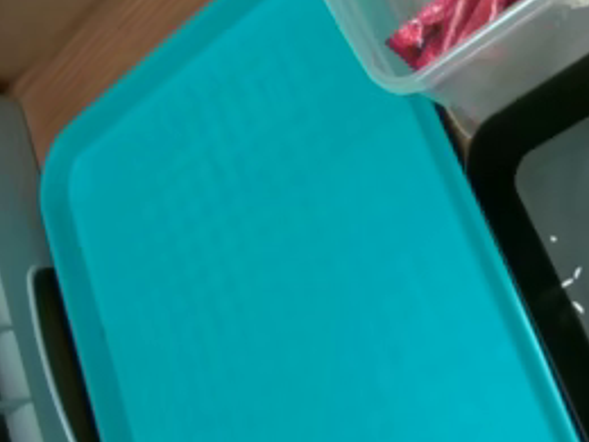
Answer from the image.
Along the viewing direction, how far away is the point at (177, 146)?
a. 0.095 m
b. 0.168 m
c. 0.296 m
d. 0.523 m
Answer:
d.
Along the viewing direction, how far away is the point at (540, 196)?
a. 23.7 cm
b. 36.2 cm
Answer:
b.
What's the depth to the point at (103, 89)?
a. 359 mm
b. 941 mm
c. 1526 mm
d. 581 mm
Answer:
d.
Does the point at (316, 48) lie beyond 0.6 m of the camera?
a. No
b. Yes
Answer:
a.
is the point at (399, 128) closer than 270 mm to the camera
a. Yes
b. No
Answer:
b.
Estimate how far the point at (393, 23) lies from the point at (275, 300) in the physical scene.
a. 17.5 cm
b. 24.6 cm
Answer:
a.
